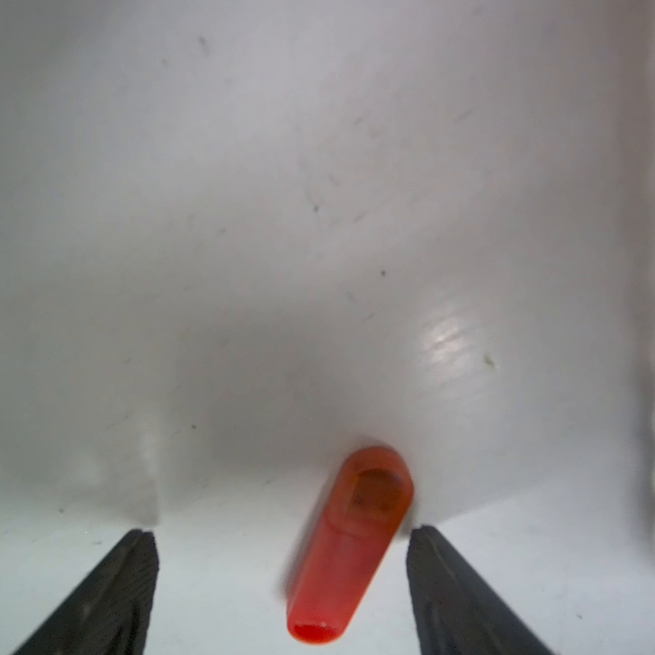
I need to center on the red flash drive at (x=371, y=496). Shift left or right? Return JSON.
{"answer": "right"}
